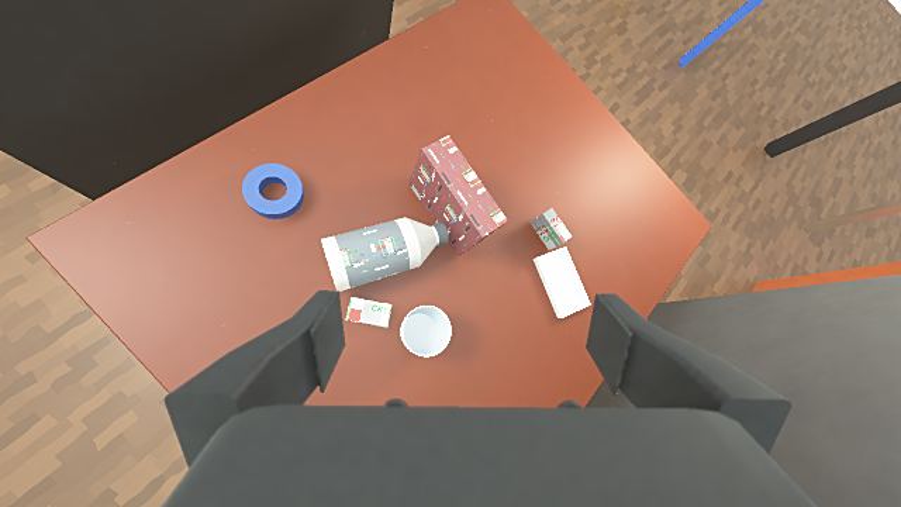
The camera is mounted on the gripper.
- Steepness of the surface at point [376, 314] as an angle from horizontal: 0°
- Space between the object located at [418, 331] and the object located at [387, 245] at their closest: 0.049 m
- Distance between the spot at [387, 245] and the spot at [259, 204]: 0.167 m
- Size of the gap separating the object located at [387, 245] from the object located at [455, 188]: 0.007 m
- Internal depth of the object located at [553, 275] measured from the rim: 0.008 m
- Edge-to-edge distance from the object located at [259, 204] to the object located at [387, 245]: 0.058 m
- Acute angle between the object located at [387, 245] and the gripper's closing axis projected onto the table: 21°
